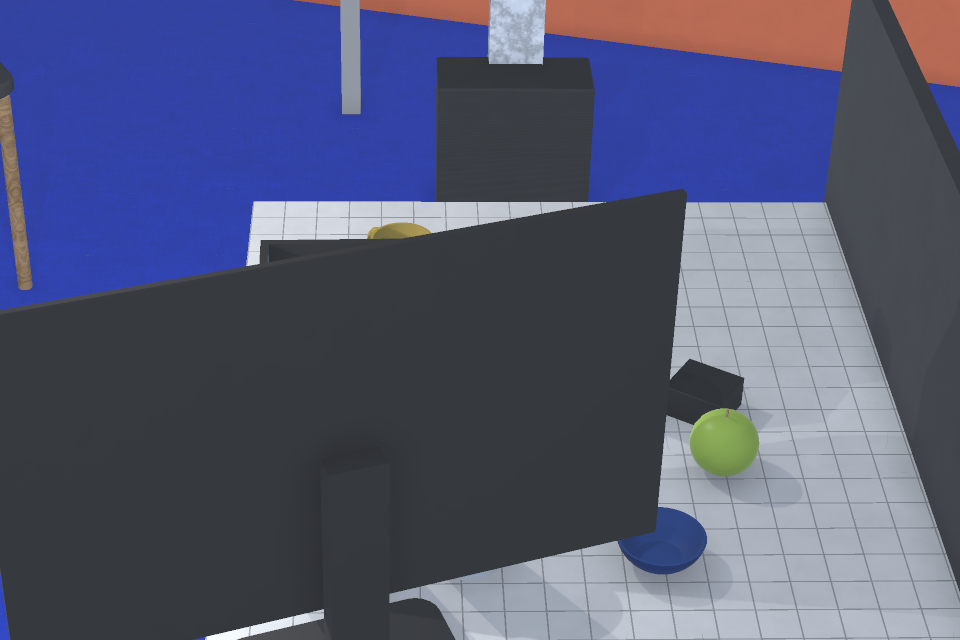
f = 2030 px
Check whether the distance from the camera to the point at <419, 631> exceeds 400 cm. Write 1 for yes and 0 for no. -> 0
At what distance from the camera does the bowl at <667, 544> appear? Reply in plain English. -> Along the camera's viewing axis, the bowl at <667, 544> is 210 cm out.
How far do you reckon the bowl at <667, 544> is from the box at <702, 391>? Reply in plain English. -> Measured point to point, the bowl at <667, 544> and the box at <702, 391> are 23 cm apart.
what depth is the point at <497, 213> at
Reply in plain English. -> The distance between the camera and the point at <497, 213> comes out to 265 cm.
How far does the point at <940, 351> lie from the point of view of this shot? Reply in plain English. -> Measured from the camera, the point at <940, 351> is 213 cm away.
From the camera's point of view, which is nearer: the box at <702, 391> or the point at <825, 127>? Reply in plain English. -> Measured from the camera, the closer of the box at <702, 391> and the point at <825, 127> is the box at <702, 391>.
How far does the point at <188, 270> lie from the point of view of this shot? Reply in plain English. -> The picture puts the point at <188, 270> at a depth of 413 cm.
